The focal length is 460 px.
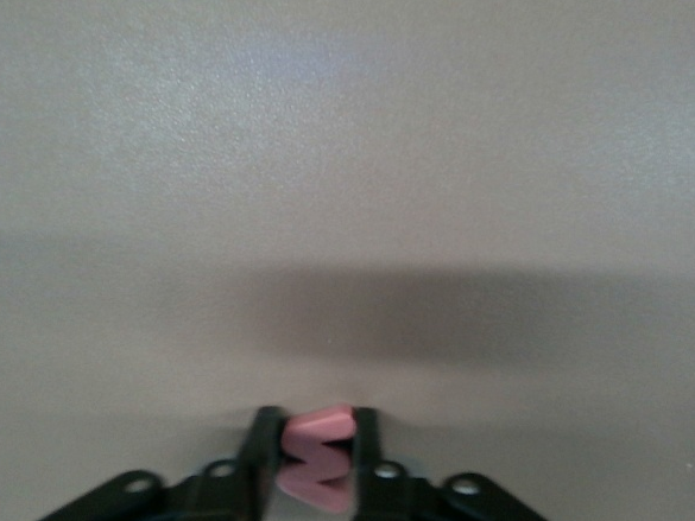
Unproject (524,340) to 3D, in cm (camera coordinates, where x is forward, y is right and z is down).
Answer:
(15.3, 6.0, 2.7)

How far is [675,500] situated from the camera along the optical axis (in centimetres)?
15.9

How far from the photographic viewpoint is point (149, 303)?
0.501ft

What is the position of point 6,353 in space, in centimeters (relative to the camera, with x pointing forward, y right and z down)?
(15.5, -11.6, 3.1)

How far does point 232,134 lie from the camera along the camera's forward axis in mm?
147

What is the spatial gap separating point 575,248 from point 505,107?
51 millimetres

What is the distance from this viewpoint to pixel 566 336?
153 mm

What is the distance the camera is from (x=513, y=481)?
0.16 meters

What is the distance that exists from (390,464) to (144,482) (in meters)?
0.06

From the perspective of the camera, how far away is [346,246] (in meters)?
0.15

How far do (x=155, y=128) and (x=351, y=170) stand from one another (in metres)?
0.06

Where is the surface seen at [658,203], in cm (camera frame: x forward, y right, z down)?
(14.8, 10.1, -1.9)

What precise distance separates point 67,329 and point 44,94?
76 mm

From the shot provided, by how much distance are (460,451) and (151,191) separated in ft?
0.45

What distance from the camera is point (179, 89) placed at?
14.6cm

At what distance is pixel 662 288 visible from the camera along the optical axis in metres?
0.15

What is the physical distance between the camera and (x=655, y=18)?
14.2cm

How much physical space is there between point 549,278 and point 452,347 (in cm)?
3.9
